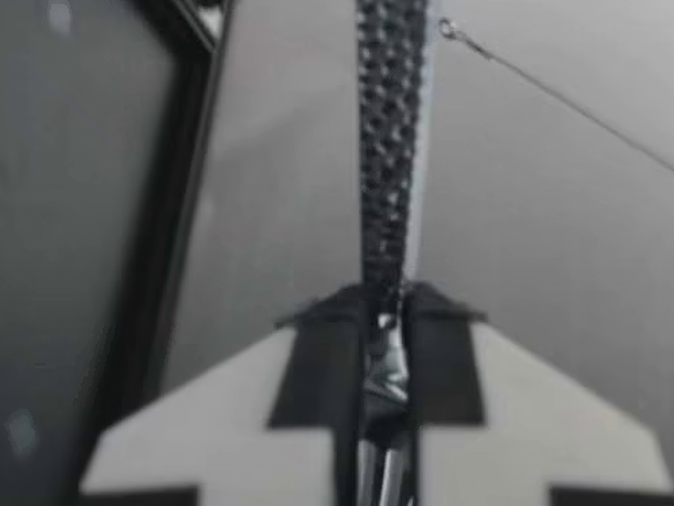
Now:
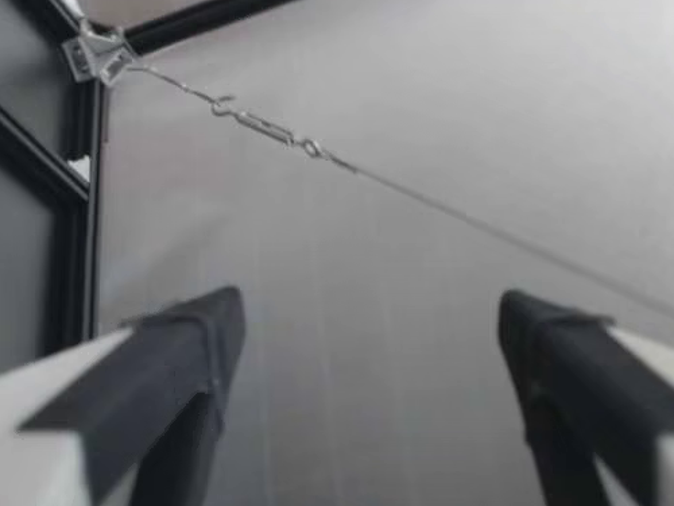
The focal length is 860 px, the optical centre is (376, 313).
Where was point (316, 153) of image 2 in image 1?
[450, 33]
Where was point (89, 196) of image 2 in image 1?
[215, 50]
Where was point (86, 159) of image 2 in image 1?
[217, 9]
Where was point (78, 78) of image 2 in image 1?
out of view
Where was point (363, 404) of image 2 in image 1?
[461, 293]
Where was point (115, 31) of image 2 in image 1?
out of view
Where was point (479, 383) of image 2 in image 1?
[586, 290]
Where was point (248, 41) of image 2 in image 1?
out of view
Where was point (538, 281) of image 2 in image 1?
[666, 195]
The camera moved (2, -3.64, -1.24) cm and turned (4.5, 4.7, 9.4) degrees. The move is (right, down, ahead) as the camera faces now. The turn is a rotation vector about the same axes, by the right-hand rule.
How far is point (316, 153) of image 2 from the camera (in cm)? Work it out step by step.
Same point in image 1: (450, 33)
Lens distortion: small
Corrected for the turn = (450, 33) rotated by (-4.5, -4.7, -9.4) degrees = (339, 104)
Shift in y = 104 - 153 = -49 px
Pixels from centre = 104 - 313 = -209 px
Depth = (focal length * move down - pixels from centre * move ahead) / shift = (860 * (-3.64) - (-209) * (-1.24)) / (-49) = (-3130.4 - 259.16) / (-49) = -3389.56 / (-49) = 69.2 cm
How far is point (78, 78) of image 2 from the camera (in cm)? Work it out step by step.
Same point in image 1: out of view, so can't triangulate
Estimated depth: about 80.7 cm
